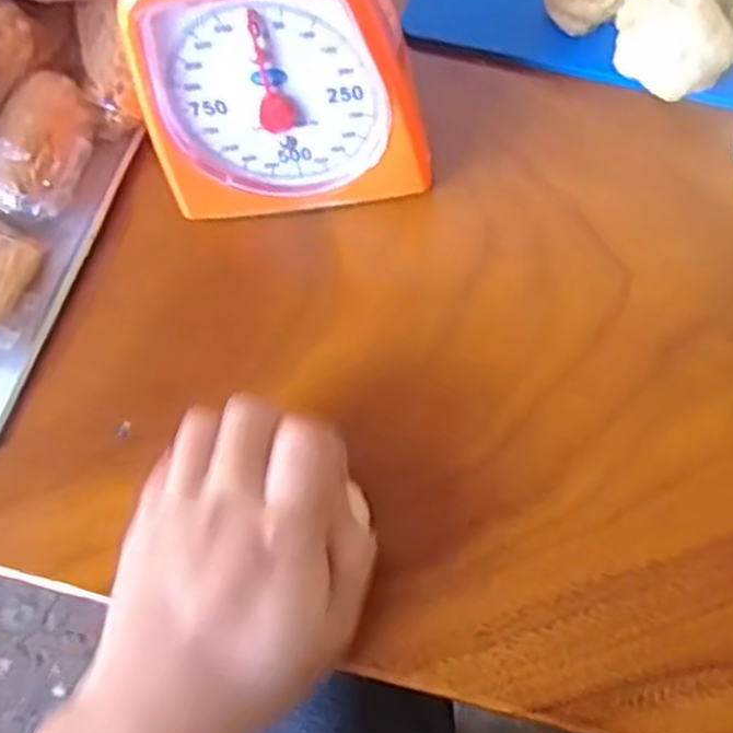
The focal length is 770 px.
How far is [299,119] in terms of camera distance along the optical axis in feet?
1.21

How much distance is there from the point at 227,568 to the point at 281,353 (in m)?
0.12

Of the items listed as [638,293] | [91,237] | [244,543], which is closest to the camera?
[244,543]

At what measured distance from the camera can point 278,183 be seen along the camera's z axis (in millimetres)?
395

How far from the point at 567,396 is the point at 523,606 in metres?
0.10

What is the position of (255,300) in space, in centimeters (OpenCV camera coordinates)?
(-4.9, -3.0, 38.5)

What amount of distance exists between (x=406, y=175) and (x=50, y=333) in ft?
0.60

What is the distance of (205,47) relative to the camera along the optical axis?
0.34 metres

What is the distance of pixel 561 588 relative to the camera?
305 millimetres

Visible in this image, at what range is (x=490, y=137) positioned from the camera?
405 millimetres

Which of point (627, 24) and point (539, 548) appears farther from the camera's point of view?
point (627, 24)

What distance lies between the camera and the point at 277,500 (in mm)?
289

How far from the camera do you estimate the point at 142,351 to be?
0.39 meters

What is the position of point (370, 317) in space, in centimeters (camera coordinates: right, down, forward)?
(0.5, -2.2, 37.2)

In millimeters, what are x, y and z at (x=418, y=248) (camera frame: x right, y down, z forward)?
(28, -56, 384)

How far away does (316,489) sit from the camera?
0.29 m

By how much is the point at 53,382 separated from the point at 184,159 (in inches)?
4.72

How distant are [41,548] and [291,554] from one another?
129mm

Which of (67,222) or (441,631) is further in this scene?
(67,222)

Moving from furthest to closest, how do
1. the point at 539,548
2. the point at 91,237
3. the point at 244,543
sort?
the point at 91,237
the point at 539,548
the point at 244,543

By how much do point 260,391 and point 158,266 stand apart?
8.5 cm

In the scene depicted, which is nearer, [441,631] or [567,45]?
[441,631]

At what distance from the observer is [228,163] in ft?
1.27
